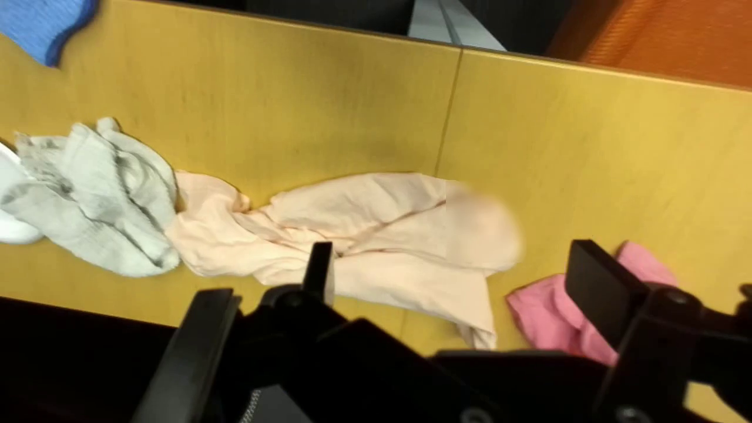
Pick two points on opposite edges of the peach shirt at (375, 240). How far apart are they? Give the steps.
Actual size: about 39.5 cm
Endpoints: (180, 189), (497, 272)
Size in pixels = sqrt((497 - 180)^2 + (272 - 189)^2) = 328 px
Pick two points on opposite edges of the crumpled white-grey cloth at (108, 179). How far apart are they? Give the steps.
Actual size: about 15.3 cm
Endpoints: (67, 249), (133, 139)
Size in pixels = sqrt((133 - 67)^2 + (249 - 139)^2) = 128 px
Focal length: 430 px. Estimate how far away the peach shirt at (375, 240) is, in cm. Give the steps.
Distance from the camera = focal length * actual size / size in pixels = 430 * 39.5 / 328 = 51.8 cm
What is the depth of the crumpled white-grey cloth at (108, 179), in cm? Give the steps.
Distance from the camera = focal length * actual size / size in pixels = 430 * 15.3 / 128 = 51.4 cm
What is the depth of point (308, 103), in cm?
46.6
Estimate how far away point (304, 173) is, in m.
0.508
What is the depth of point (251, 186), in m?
0.525
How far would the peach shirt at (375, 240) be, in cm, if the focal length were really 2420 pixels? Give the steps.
Distance from the camera = focal length * actual size / size in pixels = 2420 * 39.5 / 328 = 291.4 cm
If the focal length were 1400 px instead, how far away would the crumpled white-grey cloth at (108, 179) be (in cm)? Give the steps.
Distance from the camera = focal length * actual size / size in pixels = 1400 * 15.3 / 128 = 167.3 cm
